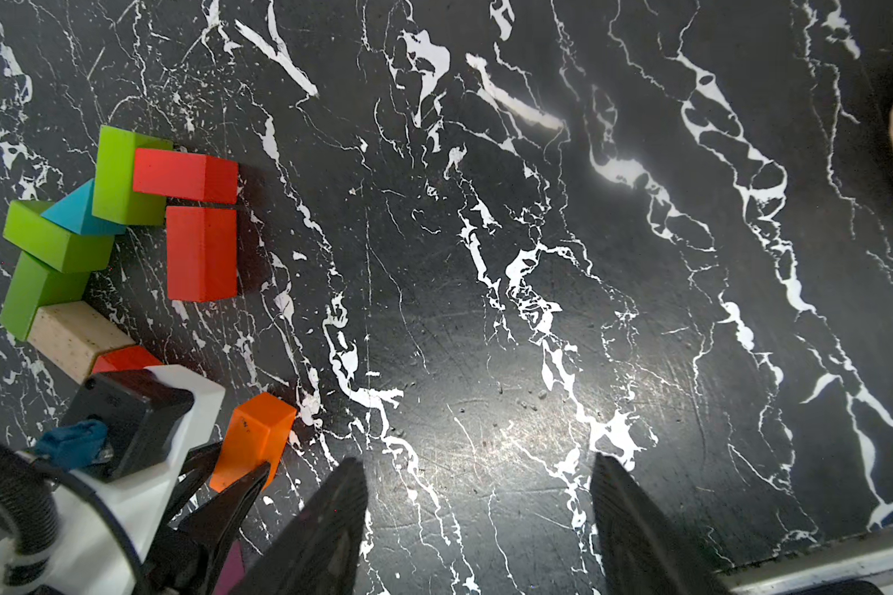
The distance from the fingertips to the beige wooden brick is 13.9 inches.
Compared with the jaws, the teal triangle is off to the left.
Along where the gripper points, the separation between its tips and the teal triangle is 7.5 inches.
